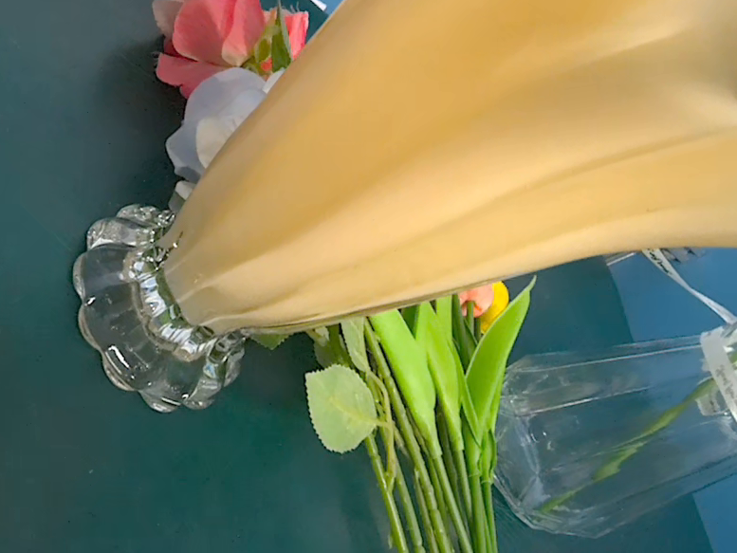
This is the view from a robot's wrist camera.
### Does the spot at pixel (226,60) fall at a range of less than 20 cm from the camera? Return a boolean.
False

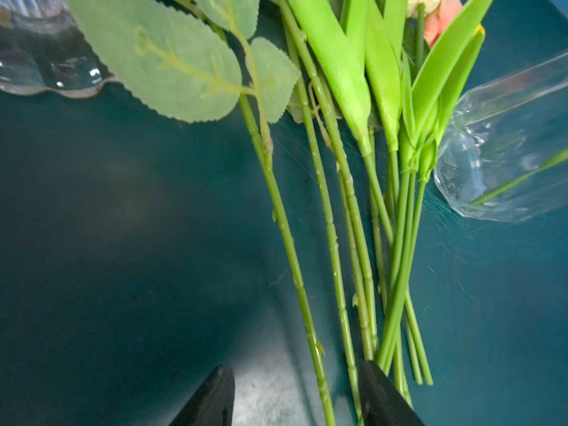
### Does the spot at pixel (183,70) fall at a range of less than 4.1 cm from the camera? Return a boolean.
False

